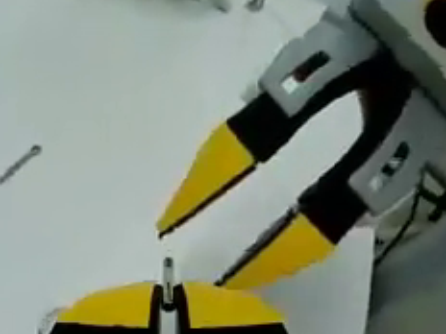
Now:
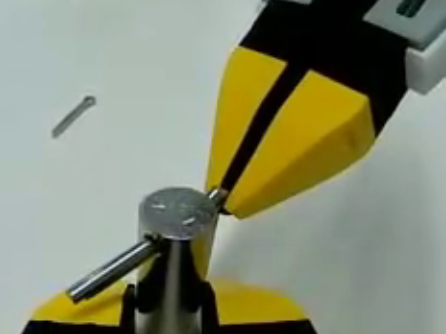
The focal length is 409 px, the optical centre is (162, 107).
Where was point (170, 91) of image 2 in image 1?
[111, 151]
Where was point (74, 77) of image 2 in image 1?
[31, 116]
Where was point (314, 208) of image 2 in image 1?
hidden
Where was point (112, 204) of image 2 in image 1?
[35, 260]
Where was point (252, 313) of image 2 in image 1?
on the gripper
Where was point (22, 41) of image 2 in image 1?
out of view
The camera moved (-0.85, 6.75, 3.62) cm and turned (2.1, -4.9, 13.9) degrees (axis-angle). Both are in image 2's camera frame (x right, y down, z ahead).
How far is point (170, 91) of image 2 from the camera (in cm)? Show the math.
In image 1: (111, 151)
Lens distortion: small
With the camera's turn undone = (111, 151) rotated by (-2.1, 4.9, -13.9) degrees = (160, 173)
Parallax in y = 173 - 91 = 82 px
Pixels from centre = 173 - 107 = 66 px
Depth = (focal length * move down - pixels from centre * move ahead) / parallax = (409 * 6.75 - 66 * 3.62) / 82 = (2760.75 - 238.92) / 82 = 2521.83 / 82 = 30.8 cm
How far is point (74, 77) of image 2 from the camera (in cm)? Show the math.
In image 1: (31, 116)
Lens distortion: too large to triangulate
Depth by eye ≈ 31.5 cm
